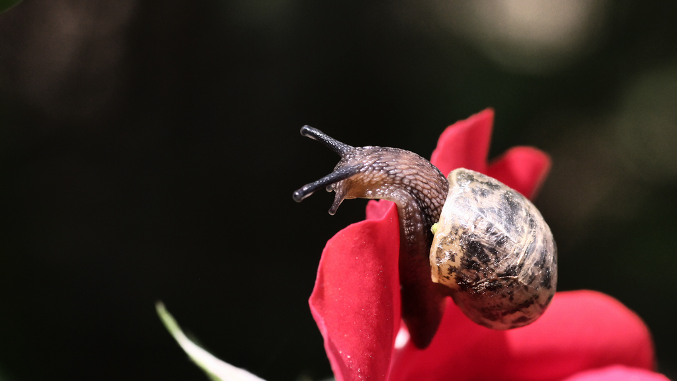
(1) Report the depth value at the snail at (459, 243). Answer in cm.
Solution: It's about 8.7 centimetres away.
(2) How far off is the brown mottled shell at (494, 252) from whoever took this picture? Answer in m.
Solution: 0.085 metres from the camera.
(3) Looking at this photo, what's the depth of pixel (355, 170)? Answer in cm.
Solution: Roughly 9.5 centimetres from the viewpoint.
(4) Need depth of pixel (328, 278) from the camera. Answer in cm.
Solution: Pixel (328, 278) sits about 6.7 centimetres away.
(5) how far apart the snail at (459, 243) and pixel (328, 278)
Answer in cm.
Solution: The distance is about 2.5 centimetres.
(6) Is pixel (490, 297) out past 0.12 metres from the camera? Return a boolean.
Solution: false
